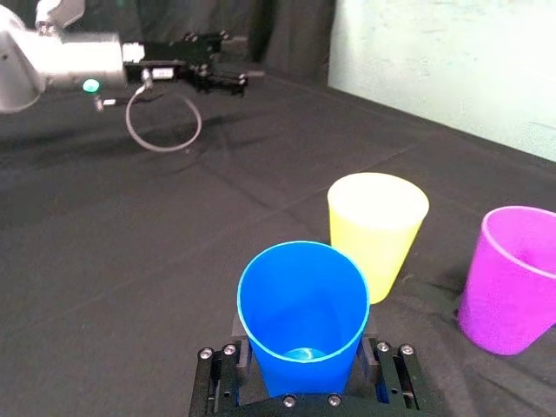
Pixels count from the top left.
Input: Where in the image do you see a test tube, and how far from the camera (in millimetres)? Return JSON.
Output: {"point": null, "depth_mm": null}
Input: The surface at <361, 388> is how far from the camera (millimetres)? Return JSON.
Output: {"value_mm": 206}
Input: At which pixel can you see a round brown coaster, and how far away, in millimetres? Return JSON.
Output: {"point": null, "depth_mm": null}
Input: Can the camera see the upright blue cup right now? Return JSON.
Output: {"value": true}
